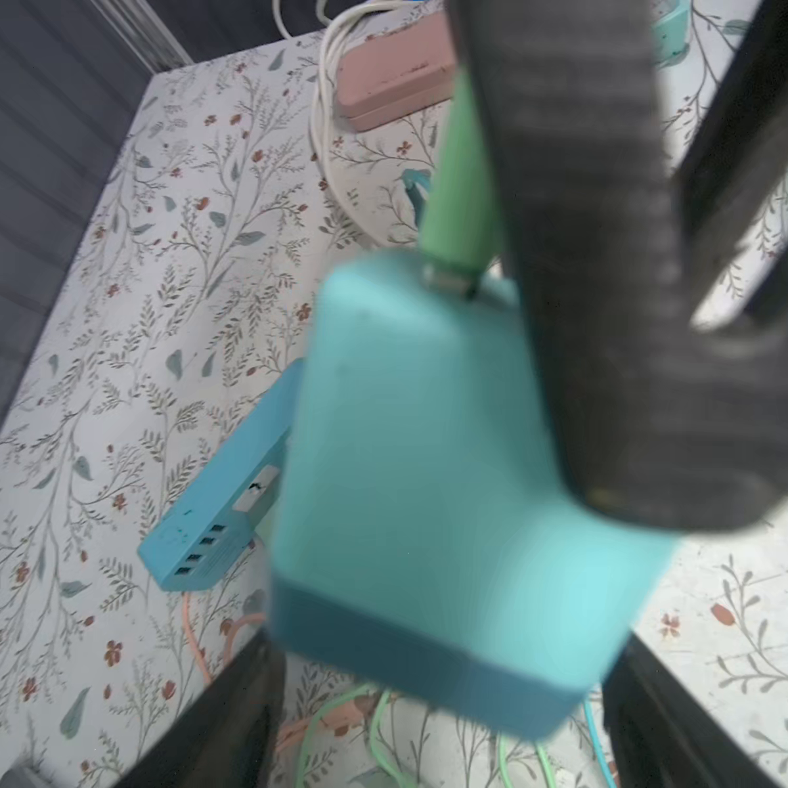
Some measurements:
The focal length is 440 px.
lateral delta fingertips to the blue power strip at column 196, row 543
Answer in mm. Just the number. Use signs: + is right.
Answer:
-150
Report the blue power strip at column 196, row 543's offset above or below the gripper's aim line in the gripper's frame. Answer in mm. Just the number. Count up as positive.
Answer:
-113
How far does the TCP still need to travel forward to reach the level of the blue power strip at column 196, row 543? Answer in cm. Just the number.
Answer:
14
